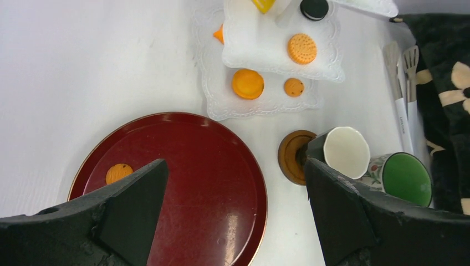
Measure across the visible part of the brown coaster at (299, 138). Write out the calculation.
Physical size ≈ 9.9 cm
Opposite edges: (289, 179), (300, 130)
Apparent size = √((300 − 289)² + (179 − 130)²) = 50 px
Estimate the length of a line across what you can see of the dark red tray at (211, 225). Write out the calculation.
Physical size ≈ 30.0 cm
Opposite edges: (111, 133), (255, 252)
Apparent size = √((255 − 111)² + (252 − 133)²) = 187 px
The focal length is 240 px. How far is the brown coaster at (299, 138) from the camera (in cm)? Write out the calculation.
Distance from the camera = focal length × physical size / apparent size = 240 × 9.9 / 50 = 47.5 cm
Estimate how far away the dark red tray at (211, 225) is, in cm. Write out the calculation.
Distance from the camera = focal length × physical size / apparent size = 240 × 30.0 / 187 = 38.5 cm
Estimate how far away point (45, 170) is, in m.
0.36
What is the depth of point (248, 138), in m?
0.46
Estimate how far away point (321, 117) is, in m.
0.51
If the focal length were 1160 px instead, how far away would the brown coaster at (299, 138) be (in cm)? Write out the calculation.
Distance from the camera = focal length × physical size / apparent size = 1160 × 9.9 / 50 = 229.7 cm
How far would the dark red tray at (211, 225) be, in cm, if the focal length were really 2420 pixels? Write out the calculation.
Distance from the camera = focal length × physical size / apparent size = 2420 × 30.0 / 187 = 388.2 cm
